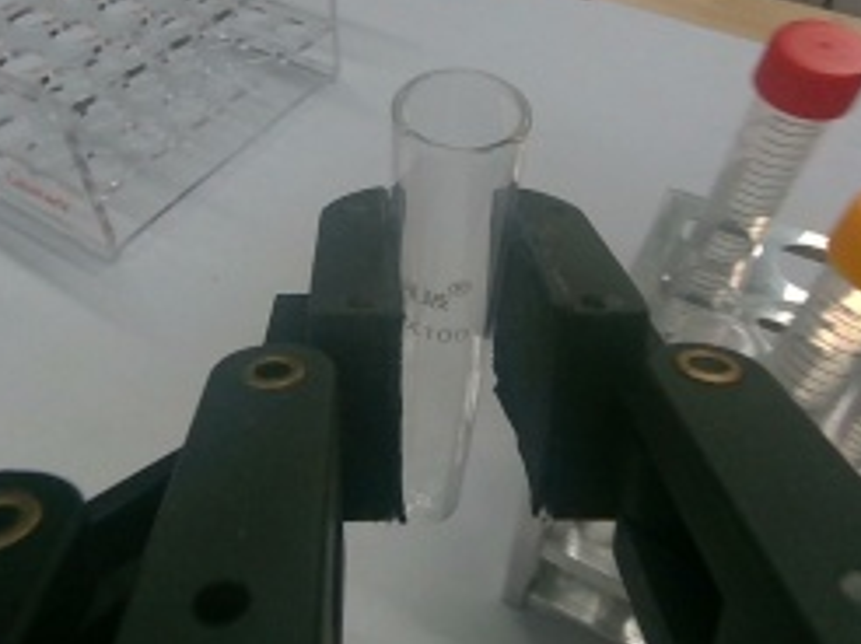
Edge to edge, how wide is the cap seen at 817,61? about 2.0 centimetres
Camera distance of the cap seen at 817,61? about 15.1 centimetres
